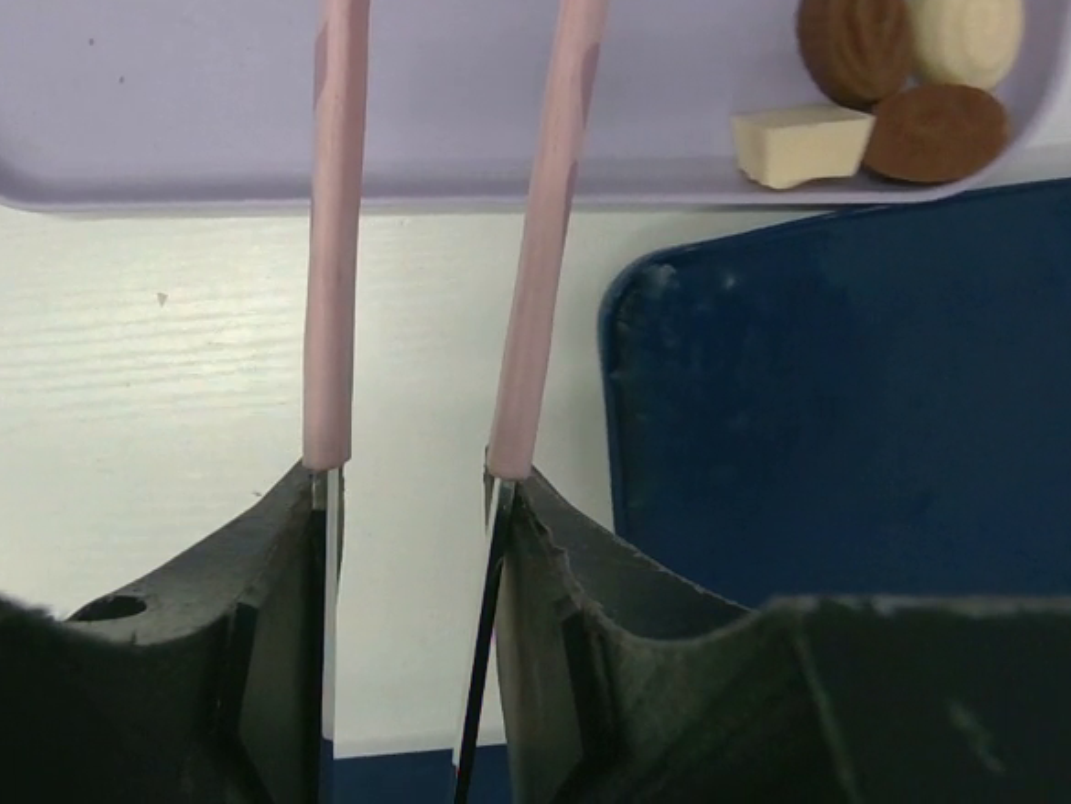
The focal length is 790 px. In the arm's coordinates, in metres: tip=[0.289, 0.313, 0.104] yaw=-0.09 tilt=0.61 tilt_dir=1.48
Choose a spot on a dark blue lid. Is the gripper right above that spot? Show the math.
Dark blue lid: pixel (912, 402)
Going straight down, the gripper lands at: (414, 335)
Error right in the picture ≈ 0.153 m
Error up in the picture ≈ -0.019 m
Picture right, in the arm's axes = (cos(yaw), sin(yaw)) = (cos(-0.09), sin(-0.09)) = (0.996, -0.090)
Picture up, in the arm's axes = (-sin(yaw), cos(yaw)) = (0.090, 0.996)
Move = error right × picture right + error up × picture up = 0.153 × (0.996, -0.090) + (-0.019) × (0.090, 0.996) = (0.151, -0.033) m
Goal = tip + move = (0.289, 0.313) + (0.151, -0.033) = (0.440, 0.280) m
Distance to move = √(0.151² + (-0.033)²) = 0.155 m
Lined up (within 0.02 m)? 0.155 ≥ 0.02, so no
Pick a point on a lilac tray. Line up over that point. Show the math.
Lilac tray: pixel (125, 127)
Going straight down, the gripper lands at: (414, 335)
Error right in the picture ≈ -0.082 m
Error up in the picture ≈ 0.061 m
Picture right, in the arm's axes = (cos(yaw), sin(yaw)) = (cos(-0.09), sin(-0.09)) = (0.996, -0.090)
Picture up, in the arm's axes = (-sin(yaw), cos(yaw)) = (0.090, 0.996)
Move = error right × picture right + error up × picture up = -0.082 × (0.996, -0.090) + 0.061 × (0.090, 0.996) = (-0.076, 0.068) m
Goal = tip + move = (0.289, 0.313) + (-0.076, 0.068) = (0.213, 0.381) m
Distance to move = √((-0.076)² + 0.068²) = 0.102 m
Already lined up (within 0.02 m)? 0.102 ≥ 0.02, so no
